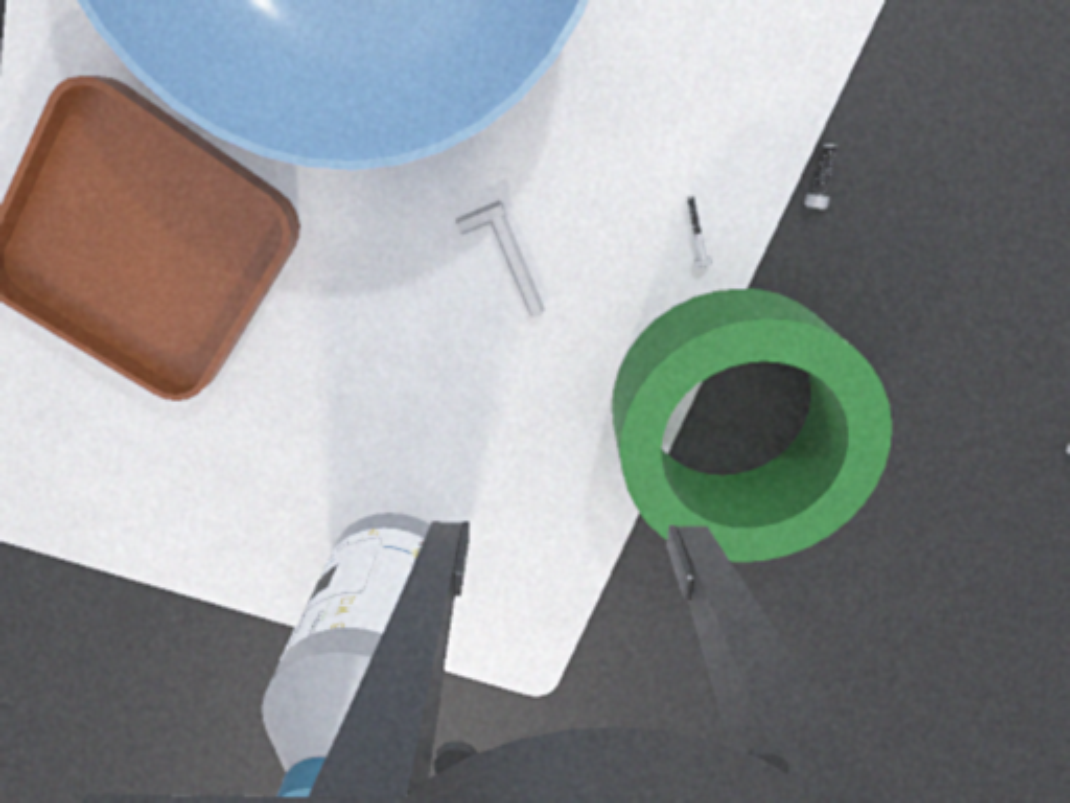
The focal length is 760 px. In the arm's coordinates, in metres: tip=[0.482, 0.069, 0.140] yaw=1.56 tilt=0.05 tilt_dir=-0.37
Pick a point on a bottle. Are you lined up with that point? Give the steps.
Bottle: pixel (337, 640)
Spot straight below the gripper: (558, 312)
Gap right in the picture ≈ -0.084 m
Gap up in the picture ≈ -0.105 m
Picture right, in the arm's axes = (cos(yaw), sin(yaw)) = (cos(1.56), sin(1.56)) = (0.011, 1.000)
Picture up, in the arm's axes = (-sin(yaw), cos(yaw)) = (-1.000, 0.011)
Move = gap right · picture right + gap up · picture up = -0.084 · (0.011, 1.000) + (-0.105) · (-1.000, 0.011) = (0.104, -0.085) m
New position = tip + move = (0.482, 0.069) + (0.104, -0.085) = (0.586, -0.016) m
Length of the move = √(0.104² + (-0.085)²) = 0.134 m
Lined up (within 0.02 m)? 0.134 ≥ 0.02, so no
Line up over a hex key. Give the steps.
Hex key: pixel (508, 249)
Spot straight below the gripper: (558, 312)
Gap right in the picture ≈ -0.022 m
Gap up in the picture ≈ 0.029 m
Picture right, in the arm's axes = (cos(yaw), sin(yaw)) = (cos(1.56), sin(1.56)) = (0.011, 1.000)
Picture up, in the arm's axes = (-sin(yaw), cos(yaw)) = (-1.000, 0.011)
Move = gap right · picture right + gap up · picture up = -0.022 · (0.011, 1.000) + 0.029 · (-1.000, 0.011) = (-0.029, -0.022) m
New position = tip + move = (0.482, 0.069) + (-0.029, -0.022) = (0.453, 0.047) m
Length of the move = √((-0.029)² + (-0.022)²) = 0.036 m
Lined up to begin with (within 0.02 m)? 0.036 ≥ 0.02, so no
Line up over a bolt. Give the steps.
Bolt: pixel (696, 231)
Spot straight below the gripper: (558, 312)
Gap right in the picture ≈ 0.057 m
Gap up in the picture ≈ 0.039 m
Picture right, in the arm's axes = (cos(yaw), sin(yaw)) = (cos(1.56), sin(1.56)) = (0.011, 1.000)
Picture up, in the arm's axes = (-sin(yaw), cos(yaw)) = (-1.000, 0.011)
Move = gap right · picture right + gap up · picture up = 0.057 · (0.011, 1.000) + 0.039 · (-1.000, 0.011) = (-0.038, 0.057) m
New position = tip + move = (0.482, 0.069) + (-0.038, 0.057) = (0.444, 0.126) m
Length of the move = √((-0.038)² + 0.057²) = 0.069 m
Lined up to begin with (within 0.02 m)? 0.069 ≥ 0.02, so no
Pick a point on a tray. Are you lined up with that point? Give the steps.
Tray: pixel (138, 237)
Spot straight below the gripper: (558, 312)
Gap right in the picture ≈ -0.181 m
Gap up in the picture ≈ 0.030 m
Picture right, in the arm's axes = (cos(yaw), sin(yaw)) = (cos(1.56), sin(1.56)) = (0.011, 1.000)
Picture up, in the arm's axes = (-sin(yaw), cos(yaw)) = (-1.000, 0.011)
Move = gap right · picture right + gap up · picture up = -0.181 · (0.011, 1.000) + 0.030 · (-1.000, 0.011) = (-0.032, -0.181) m
New position = tip + move = (0.482, 0.069) + (-0.032, -0.181) = (0.450, -0.112) m
Length of the move = √((-0.032)² + (-0.181)²) = 0.184 m
Lined up (within 0.02 m)? 0.184 ≥ 0.02, so no
